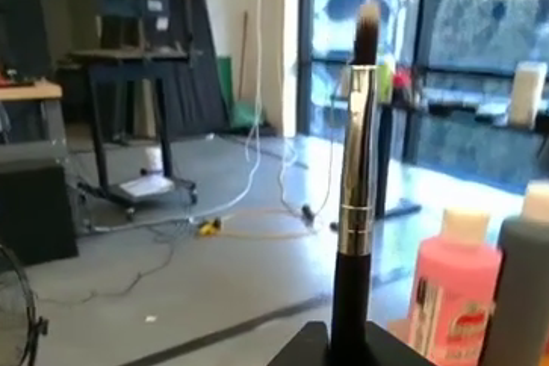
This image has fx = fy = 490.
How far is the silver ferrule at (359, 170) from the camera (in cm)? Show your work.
Actual size ≈ 3.5 cm
Edge pixels: (354, 255), (366, 65)
Apparent size = √((366 − 354)² + (255 − 65)²) = 190 px
Distance from the camera = focal length × actual size / apparent size = 490 × 3.5 / 190 = 9.0 cm
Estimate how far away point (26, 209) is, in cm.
236.7
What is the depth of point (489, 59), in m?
3.542
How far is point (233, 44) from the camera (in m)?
5.015
